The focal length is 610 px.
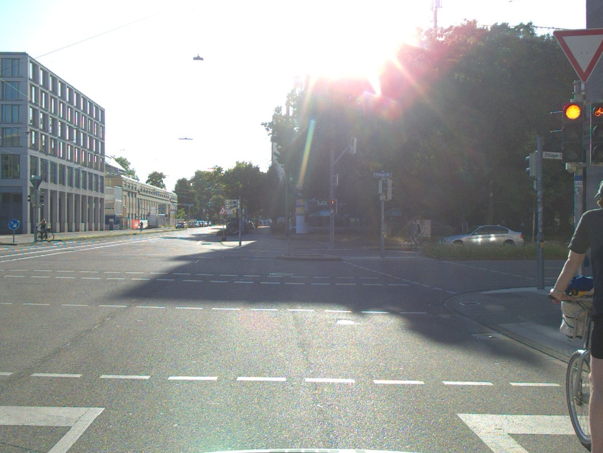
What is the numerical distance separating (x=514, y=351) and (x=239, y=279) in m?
10.00

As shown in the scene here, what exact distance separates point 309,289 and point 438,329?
5.55 metres

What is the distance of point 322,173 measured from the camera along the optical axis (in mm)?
48562

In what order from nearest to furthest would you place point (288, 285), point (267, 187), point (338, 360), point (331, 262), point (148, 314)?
point (338, 360) < point (148, 314) < point (288, 285) < point (331, 262) < point (267, 187)

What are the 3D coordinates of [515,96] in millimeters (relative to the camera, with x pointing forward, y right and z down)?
(44126, 15378, -8933)

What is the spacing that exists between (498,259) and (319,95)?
27.1m

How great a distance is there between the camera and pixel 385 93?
145 feet

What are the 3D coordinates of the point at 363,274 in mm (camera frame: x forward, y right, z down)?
(18964, 1926, 1408)

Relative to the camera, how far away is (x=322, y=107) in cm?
4806

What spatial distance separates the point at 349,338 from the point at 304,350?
114cm

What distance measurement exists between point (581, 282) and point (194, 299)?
9199 mm

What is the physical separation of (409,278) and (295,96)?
35488mm

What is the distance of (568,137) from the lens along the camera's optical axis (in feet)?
28.4

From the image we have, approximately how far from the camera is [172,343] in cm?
797

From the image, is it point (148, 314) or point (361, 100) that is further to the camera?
point (361, 100)

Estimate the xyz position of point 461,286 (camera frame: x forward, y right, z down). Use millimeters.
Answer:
(15917, 4161, 1485)

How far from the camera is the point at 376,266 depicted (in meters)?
21.6

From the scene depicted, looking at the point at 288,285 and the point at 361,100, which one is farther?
the point at 361,100

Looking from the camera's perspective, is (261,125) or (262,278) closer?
(262,278)

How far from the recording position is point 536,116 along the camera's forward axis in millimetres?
48470

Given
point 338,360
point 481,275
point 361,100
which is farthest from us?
point 361,100

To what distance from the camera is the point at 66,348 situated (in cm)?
733

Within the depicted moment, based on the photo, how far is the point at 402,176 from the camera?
43.6 meters
